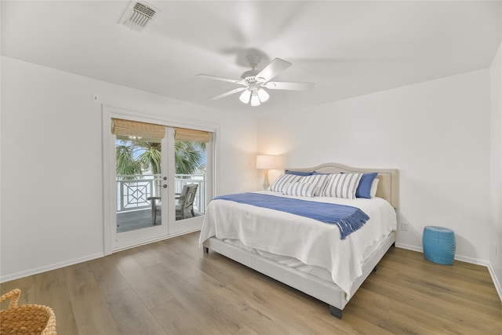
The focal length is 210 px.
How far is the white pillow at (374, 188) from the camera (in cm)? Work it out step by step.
Endpoints: (376, 177), (372, 198)
Real span ≈ 30.8 cm
Apparent span = √((376 − 372)² + (198 − 177)²) = 21 px
Distance = focal length × real span / apparent span = 210 × 30.8 / 21 = 308.0 cm
